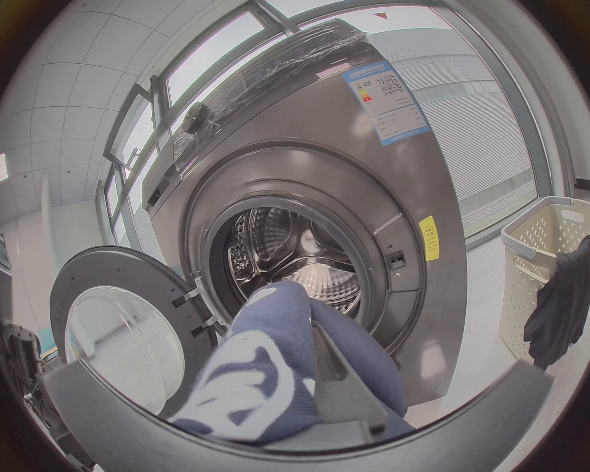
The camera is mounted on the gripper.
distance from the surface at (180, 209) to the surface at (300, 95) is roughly 29.8 cm
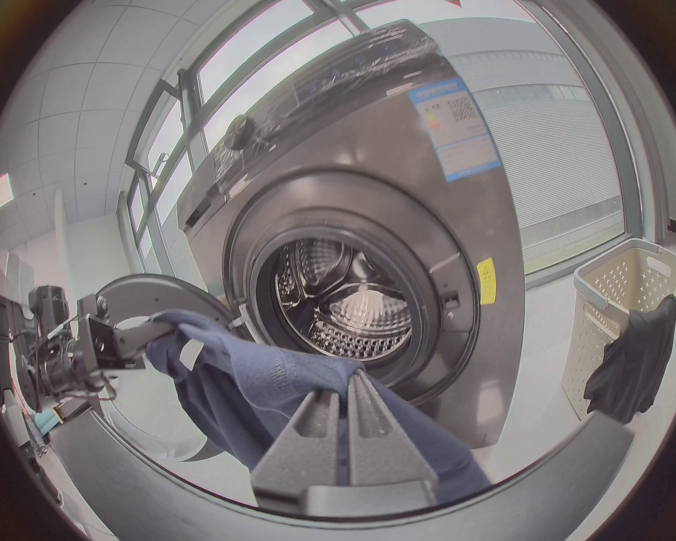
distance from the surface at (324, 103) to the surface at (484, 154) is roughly 19.1 cm
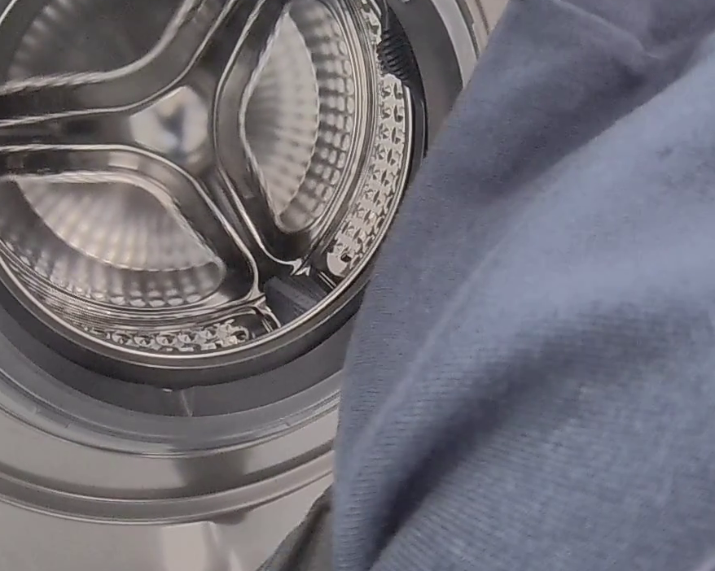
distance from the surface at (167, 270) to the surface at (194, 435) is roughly 30.3 cm
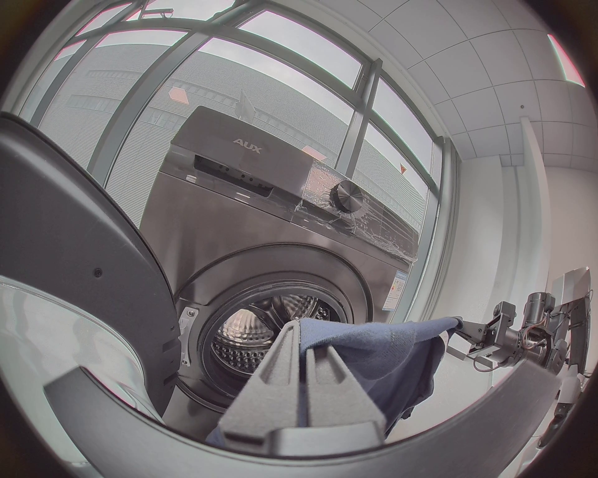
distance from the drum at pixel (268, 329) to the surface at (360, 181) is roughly 123.4 cm
